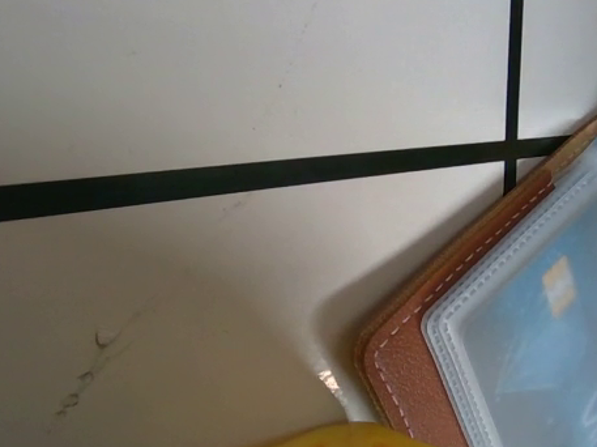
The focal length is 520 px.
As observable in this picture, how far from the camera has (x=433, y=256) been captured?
9.6 centimetres

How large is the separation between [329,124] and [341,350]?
0.125ft

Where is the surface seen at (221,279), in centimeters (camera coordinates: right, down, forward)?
(-1.1, 0.8, 7.5)

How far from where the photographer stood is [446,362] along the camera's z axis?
86 millimetres

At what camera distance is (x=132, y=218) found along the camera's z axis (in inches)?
2.68

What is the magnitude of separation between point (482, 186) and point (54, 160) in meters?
0.07

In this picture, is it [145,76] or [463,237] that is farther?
[463,237]

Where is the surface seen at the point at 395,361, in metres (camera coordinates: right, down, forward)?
(0.016, 0.023, 0.084)

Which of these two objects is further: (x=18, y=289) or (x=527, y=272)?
(x=527, y=272)

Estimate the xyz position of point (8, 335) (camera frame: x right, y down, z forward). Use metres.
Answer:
(-0.034, 0.013, 0.063)

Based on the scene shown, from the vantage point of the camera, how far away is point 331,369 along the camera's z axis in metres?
0.09

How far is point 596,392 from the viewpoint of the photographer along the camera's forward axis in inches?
4.41

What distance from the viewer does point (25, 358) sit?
0.06 m

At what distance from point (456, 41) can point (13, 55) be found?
0.07 meters

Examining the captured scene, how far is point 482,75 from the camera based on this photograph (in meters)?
0.10

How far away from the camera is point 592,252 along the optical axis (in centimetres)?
10.4

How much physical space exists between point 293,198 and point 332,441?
39 millimetres

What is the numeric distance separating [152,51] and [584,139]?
8.9cm

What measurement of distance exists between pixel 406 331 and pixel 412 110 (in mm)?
38

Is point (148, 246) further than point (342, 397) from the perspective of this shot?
No

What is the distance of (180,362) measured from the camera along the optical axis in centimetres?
7.4
